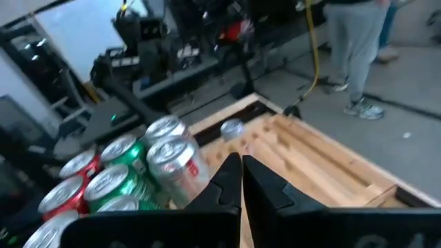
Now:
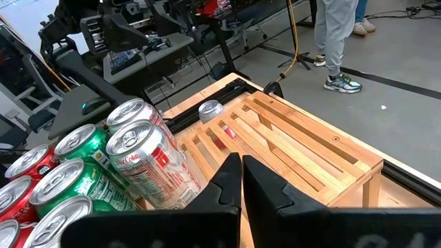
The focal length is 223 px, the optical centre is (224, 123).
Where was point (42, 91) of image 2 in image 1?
[74, 101]
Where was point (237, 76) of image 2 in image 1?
[257, 98]
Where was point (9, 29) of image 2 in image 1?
[52, 46]
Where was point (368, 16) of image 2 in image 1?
[391, 44]
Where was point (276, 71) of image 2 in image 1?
[295, 94]
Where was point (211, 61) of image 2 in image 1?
[232, 80]
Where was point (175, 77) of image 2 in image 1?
[197, 94]
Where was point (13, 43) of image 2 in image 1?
[53, 57]
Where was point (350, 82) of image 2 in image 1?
[371, 108]
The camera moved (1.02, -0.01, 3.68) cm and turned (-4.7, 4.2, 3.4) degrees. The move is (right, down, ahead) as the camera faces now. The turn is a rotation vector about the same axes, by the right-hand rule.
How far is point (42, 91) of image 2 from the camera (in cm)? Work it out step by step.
Match in image 1: (74, 101)
Lens distortion: small
With the camera's turn undone = (74, 101) rotated by (4.7, -4.2, -3.4) degrees = (46, 91)
Shift in x = 46 - 42 = 4 px, too small to triangulate
Depth: about 252.2 cm
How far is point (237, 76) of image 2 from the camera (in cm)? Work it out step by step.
Match in image 1: (257, 98)
Lens distortion: small
With the camera's turn undone = (257, 98) rotated by (4.7, -4.2, -3.4) degrees = (239, 78)
Shift in x = 239 - 237 = 2 px, too small to triangulate
Depth: about 88.8 cm
